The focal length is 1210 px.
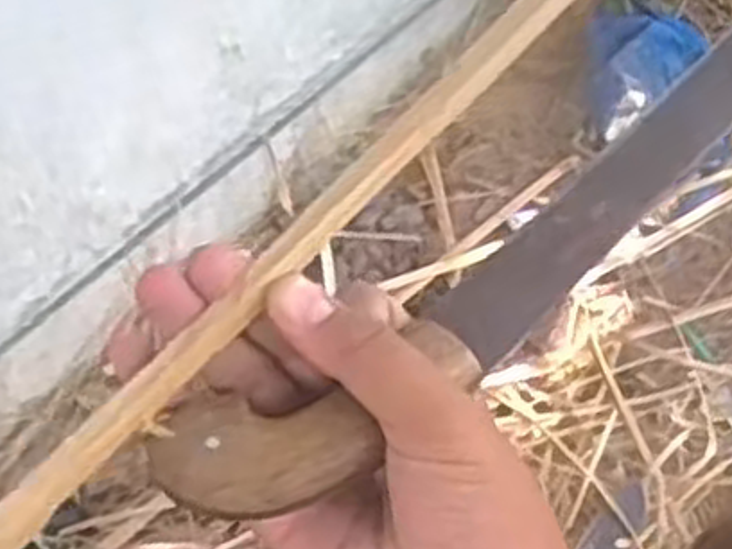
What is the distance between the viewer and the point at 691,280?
1292mm

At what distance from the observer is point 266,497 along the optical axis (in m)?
0.366

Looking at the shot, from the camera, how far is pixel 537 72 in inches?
62.12

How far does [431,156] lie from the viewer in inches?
58.03

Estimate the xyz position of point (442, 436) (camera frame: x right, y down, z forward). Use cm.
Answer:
(2.3, 4.7, 35.9)

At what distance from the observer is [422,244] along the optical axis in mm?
1397

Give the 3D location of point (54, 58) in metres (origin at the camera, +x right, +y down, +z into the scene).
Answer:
(-0.260, -0.189, 1.166)

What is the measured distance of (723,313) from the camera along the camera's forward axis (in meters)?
1.241

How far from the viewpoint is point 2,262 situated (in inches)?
47.08

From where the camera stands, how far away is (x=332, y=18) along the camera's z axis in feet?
4.741

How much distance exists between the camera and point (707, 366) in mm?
1166
